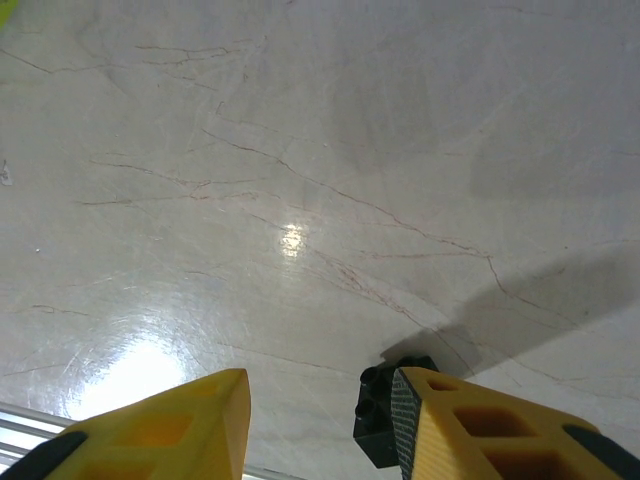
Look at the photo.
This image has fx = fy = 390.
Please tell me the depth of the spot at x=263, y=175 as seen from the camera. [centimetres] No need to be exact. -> 14 cm
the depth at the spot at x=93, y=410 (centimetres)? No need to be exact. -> 23 cm
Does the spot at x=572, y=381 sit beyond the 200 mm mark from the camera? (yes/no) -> no
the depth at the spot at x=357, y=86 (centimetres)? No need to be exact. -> 12 cm
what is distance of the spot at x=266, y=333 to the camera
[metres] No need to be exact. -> 0.17 m
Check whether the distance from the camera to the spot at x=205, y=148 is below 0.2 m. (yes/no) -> yes
